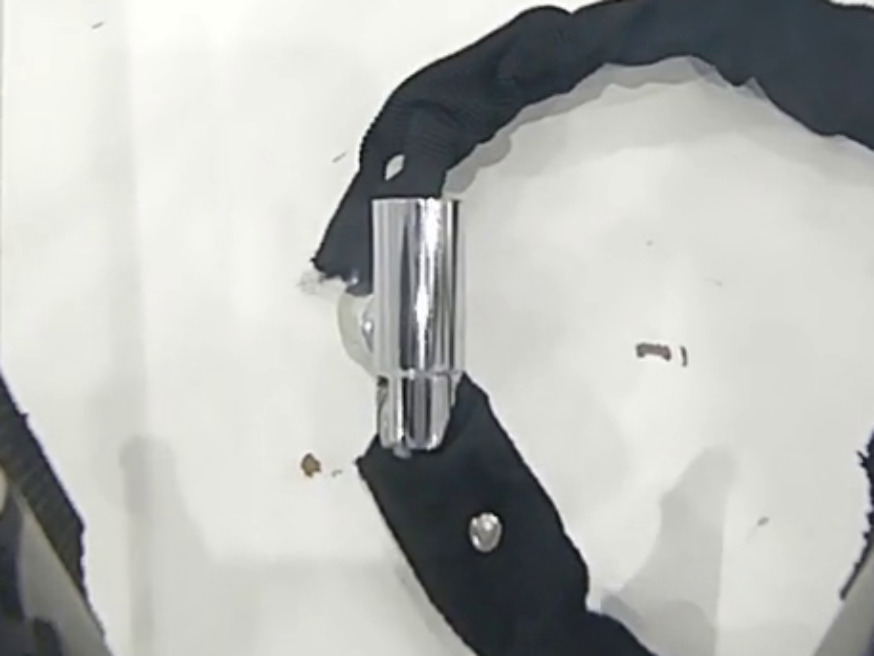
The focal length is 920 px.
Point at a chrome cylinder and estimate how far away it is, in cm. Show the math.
Pixel: (419, 301)
Edge pixels: (415, 197), (415, 450)
Size in the image = 450 − 197 = 253 px
True size ≈ 4.9 cm
Distance from the camera = focal length × true size / size in the image = 920 × 4.9 / 253 = 17.8 cm
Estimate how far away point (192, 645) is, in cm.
18.6
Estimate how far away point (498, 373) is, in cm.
20.8
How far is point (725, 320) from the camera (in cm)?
21.3
